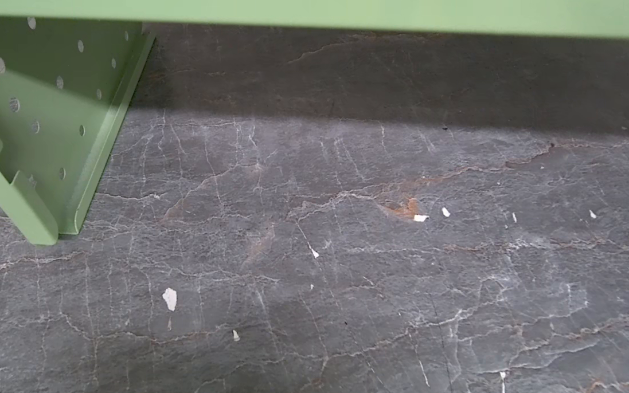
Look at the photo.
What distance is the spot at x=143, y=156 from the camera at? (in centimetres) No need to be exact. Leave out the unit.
21
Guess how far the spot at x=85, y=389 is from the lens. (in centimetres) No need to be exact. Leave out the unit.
14
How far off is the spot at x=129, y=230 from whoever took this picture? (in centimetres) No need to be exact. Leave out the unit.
18
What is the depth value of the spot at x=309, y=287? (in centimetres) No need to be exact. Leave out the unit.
18
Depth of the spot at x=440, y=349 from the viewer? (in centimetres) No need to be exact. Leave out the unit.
17
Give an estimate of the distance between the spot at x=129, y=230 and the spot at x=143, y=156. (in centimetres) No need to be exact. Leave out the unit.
5
